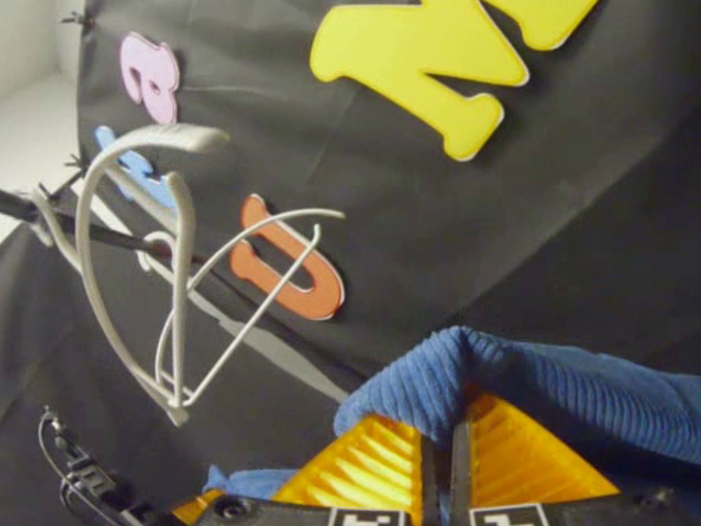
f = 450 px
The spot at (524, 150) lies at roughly 51.2 cm from the camera.
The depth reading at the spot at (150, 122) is 89.8 cm.
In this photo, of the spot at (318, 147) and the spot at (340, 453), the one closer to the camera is the spot at (340, 453).
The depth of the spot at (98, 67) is 89.5 cm.
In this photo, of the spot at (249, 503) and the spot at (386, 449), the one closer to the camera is the spot at (249, 503).
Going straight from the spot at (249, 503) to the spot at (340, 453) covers 3.5 cm.
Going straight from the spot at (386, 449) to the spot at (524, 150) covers 50.7 cm.
